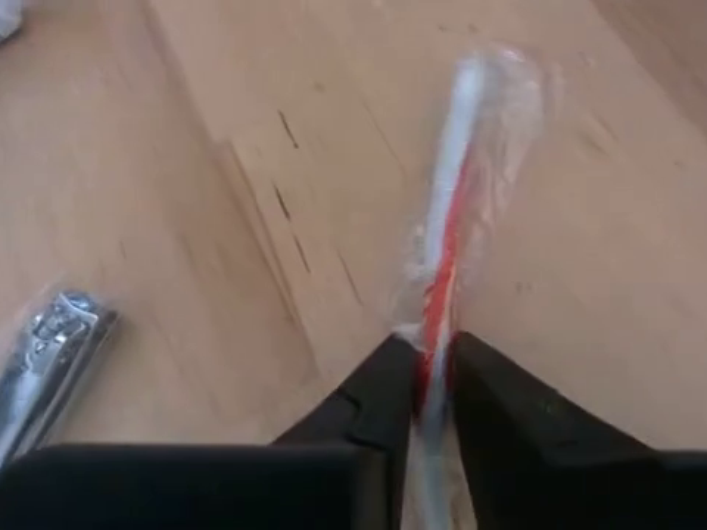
(1) How far away from the viewer does pixel (320, 71) sit? Answer in centimeters. A rough figure will do. Return JSON.
Solution: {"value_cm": 14}
(2) Depth comparison between pixel (695, 396) and pixel (62, 417): which is farther? Return JSON.
Solution: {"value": "pixel (62, 417)"}
(3) Let me know whether the wrapped nail clipper at pixel (30, 383) is farther from the camera than 5 centimeters. Return JSON.
Solution: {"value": true}
(4) How long would a straight line from pixel (695, 396) to the wrapped nail clipper at pixel (30, 383) be? Answer in centimeters. A rough figure will do. Return JSON.
Solution: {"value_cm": 15}
(5) Please determine how far apart pixel (242, 330) and pixel (62, 417) are. Answer in centimeters. A rough figure will do. Return JSON.
Solution: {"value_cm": 5}
(6) Based on this photo, what's the distance between pixel (401, 177) and pixel (579, 346)? Answer in centimeters. A rough figure will do. Return JSON.
Solution: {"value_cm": 6}
(7) I'm wondering how far pixel (320, 71) is from pixel (544, 230). Answer in centimeters. A rough figure will do. Return JSON.
Solution: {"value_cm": 8}
